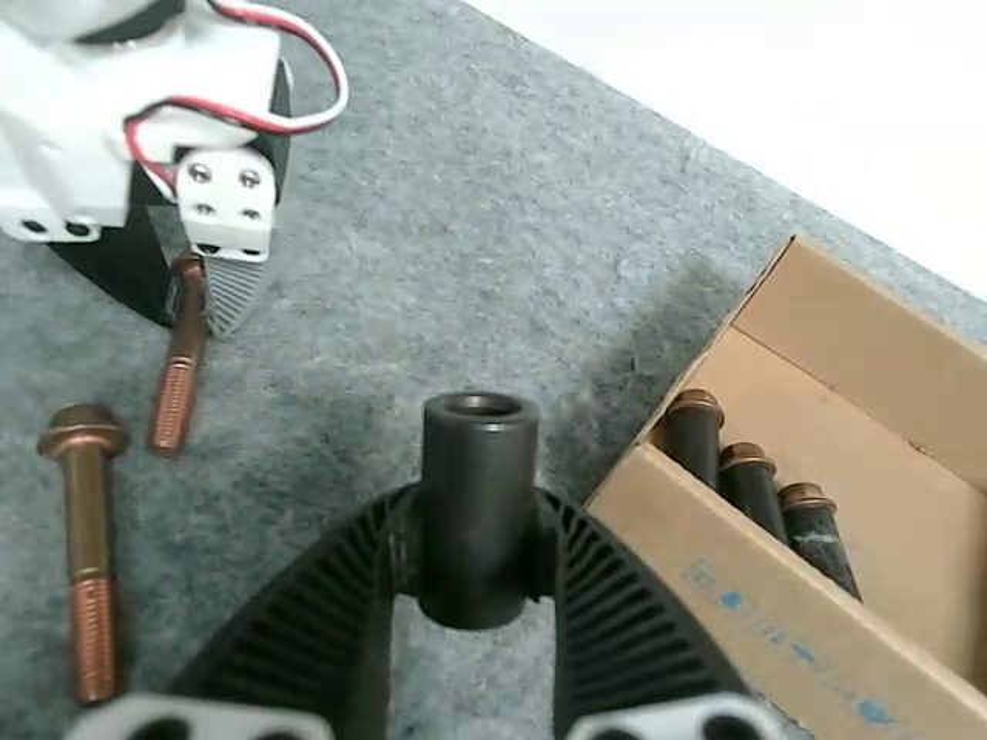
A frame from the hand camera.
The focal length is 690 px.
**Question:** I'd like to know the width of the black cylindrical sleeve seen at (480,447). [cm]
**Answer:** 2.0 centimeters

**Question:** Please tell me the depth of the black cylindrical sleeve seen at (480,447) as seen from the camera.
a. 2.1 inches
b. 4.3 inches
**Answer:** b

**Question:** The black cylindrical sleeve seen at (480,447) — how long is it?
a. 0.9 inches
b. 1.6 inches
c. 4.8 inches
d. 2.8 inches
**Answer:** b

